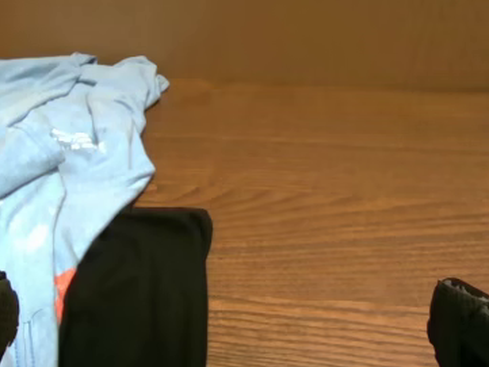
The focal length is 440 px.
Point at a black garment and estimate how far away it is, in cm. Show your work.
Pixel: (133, 328)
Edge pixels: (66, 292), (206, 298)
Span in pixels = sqrt((206 - 66)^2 + (298 - 292)^2) = 140 px
Actual span: about 8.8 cm
Distance from the camera = focal length * actual span / span in pixels = 440 * 8.8 / 140 = 27.7 cm
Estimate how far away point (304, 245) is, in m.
0.342
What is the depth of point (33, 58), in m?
0.592
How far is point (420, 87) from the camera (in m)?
0.613
